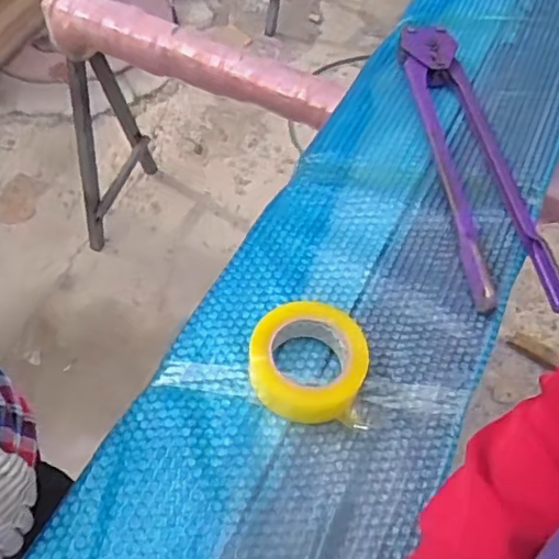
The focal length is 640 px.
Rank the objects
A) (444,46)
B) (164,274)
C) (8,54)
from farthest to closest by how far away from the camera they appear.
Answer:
(8,54) > (164,274) > (444,46)

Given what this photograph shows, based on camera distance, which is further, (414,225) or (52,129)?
(52,129)

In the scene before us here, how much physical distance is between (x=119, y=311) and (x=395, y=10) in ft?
5.764

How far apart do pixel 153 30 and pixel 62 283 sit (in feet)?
2.148

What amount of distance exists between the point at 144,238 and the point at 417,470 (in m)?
1.257

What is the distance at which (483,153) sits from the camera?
2.965ft

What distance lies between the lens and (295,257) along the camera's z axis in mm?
764

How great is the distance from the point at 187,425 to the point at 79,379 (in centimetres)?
89.8

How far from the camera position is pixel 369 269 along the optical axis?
76.0cm

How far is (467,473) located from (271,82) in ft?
3.119

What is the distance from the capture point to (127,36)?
1.260 m

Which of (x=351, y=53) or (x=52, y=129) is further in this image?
(x=351, y=53)

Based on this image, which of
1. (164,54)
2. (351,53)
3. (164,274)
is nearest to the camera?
(164,54)

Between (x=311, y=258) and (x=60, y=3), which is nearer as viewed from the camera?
(x=311, y=258)

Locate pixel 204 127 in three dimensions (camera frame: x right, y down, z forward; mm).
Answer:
(-235, -477, 2023)

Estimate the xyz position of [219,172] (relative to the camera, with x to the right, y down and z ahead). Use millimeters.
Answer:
(-181, -319, 1924)

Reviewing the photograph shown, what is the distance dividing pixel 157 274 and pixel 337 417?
3.755ft

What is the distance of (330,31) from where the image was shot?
2465mm

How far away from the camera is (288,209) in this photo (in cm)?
81.1

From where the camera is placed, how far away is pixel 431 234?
0.807 meters

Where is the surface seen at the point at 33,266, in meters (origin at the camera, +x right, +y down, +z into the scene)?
(-0.675, -0.036, 1.769)

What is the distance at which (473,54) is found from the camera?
106.6cm

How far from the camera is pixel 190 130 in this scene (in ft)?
6.545
